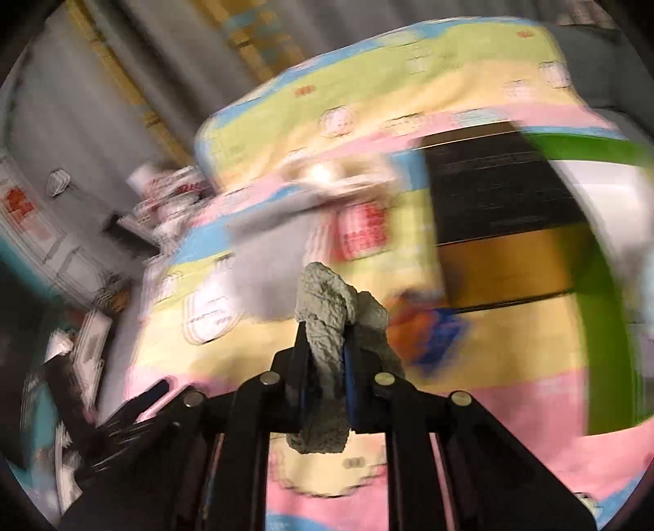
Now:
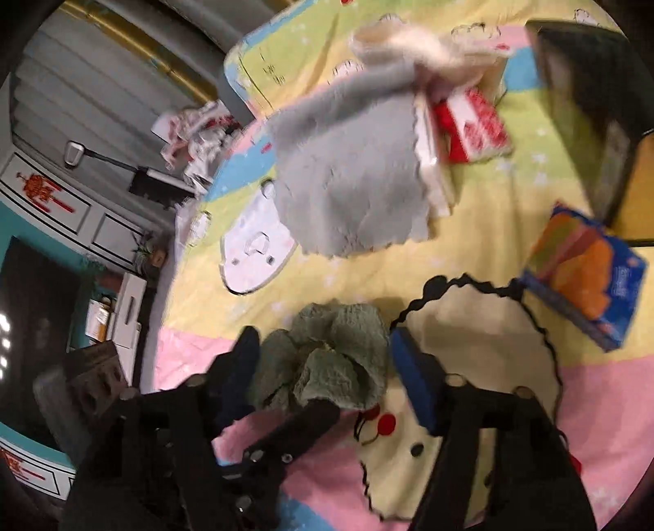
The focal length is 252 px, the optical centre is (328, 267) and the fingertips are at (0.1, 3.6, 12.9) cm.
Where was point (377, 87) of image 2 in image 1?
[294, 210]
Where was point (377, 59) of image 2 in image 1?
[295, 187]
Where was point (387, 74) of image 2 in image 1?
[300, 202]
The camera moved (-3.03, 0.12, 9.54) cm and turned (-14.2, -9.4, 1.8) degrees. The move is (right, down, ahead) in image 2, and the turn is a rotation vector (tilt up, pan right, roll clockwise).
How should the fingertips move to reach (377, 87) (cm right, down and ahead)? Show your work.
In image 1: (294, 210)
Lens distortion: too large to triangulate
Estimated depth ≈ 13.9 cm
Right of the camera ≈ 3.4 cm
Down from the camera ≈ -12.5 cm
Offset = (right, down, depth) − fingertips = (3.4, -12.5, 13.9) − (0.1, 3.6, 12.9) = (3.3, -16.1, 1.0) cm
Would the fingertips close on that exact spot? no
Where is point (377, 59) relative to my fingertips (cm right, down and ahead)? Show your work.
In image 1: (295, 187)
Lens distortion: too large to triangulate
Estimated depth ≈ 12.7 cm
Right of the camera ≈ 3.4 cm
Down from the camera ≈ -14.5 cm
Offset = (right, down, depth) − fingertips = (3.4, -14.5, 12.7) − (0.1, 3.6, 12.9) = (3.3, -18.1, -0.2) cm
Would the fingertips close on that exact spot? no
